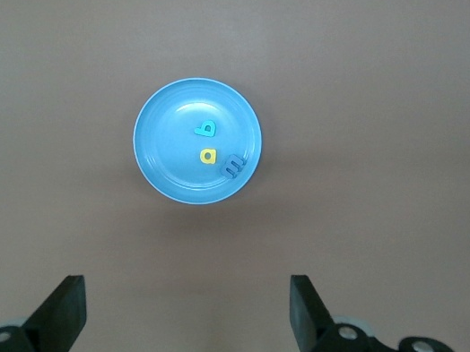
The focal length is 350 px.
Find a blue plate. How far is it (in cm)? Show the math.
Location: (196, 141)
Edges: (133, 141), (261, 141)
Size in pixels = 261 − 133 = 128 px
Physical size ≈ 19.7 cm
Depth = focal length × physical size / size in pixels = 350 × 19.7 / 128 = 53.9 cm
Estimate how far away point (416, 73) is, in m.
0.532
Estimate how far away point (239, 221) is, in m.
0.579
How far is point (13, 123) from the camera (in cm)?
56.1
